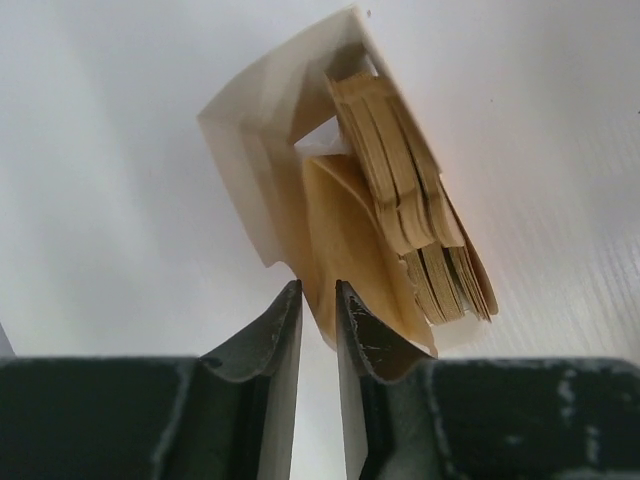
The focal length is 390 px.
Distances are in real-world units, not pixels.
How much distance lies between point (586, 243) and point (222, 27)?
242mm

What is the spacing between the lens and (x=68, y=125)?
26.4 centimetres

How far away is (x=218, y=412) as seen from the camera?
4.2 centimetres

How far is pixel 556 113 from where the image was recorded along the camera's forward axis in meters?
0.204

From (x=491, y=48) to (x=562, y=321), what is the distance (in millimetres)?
154

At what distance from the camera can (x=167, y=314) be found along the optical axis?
269 mm

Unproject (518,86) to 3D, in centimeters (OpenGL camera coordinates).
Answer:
(10.4, 8.3, -20.6)

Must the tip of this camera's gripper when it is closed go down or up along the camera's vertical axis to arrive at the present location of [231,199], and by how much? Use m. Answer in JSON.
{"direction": "up", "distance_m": 0.045}

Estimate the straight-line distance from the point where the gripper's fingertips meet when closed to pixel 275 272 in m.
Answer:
0.103

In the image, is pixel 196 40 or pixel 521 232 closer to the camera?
pixel 521 232

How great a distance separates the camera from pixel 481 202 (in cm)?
21.7

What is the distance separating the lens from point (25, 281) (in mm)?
289

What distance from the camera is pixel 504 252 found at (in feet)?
0.717

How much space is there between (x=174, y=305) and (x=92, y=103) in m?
0.146

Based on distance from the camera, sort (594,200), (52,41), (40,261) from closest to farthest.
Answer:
1. (594,200)
2. (52,41)
3. (40,261)

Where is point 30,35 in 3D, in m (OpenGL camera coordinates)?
(-0.196, 0.139, -0.260)

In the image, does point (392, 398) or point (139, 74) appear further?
point (139, 74)

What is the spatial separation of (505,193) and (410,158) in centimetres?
12.3

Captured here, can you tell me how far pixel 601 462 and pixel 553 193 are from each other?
0.212 meters

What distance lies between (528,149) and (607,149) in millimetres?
38

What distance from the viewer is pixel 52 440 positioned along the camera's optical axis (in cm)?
3.1

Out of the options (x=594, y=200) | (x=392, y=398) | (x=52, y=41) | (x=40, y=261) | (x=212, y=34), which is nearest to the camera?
(x=392, y=398)

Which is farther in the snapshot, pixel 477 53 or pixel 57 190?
pixel 57 190

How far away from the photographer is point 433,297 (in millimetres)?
145

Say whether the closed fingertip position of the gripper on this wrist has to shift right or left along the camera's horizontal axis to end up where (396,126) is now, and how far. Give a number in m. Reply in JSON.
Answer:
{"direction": "right", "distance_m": 0.023}

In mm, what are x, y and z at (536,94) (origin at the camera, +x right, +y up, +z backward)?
(113, 79, -205)

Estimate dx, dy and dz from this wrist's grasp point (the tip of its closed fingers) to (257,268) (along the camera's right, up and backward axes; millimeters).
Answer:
(-40, 1, -101)
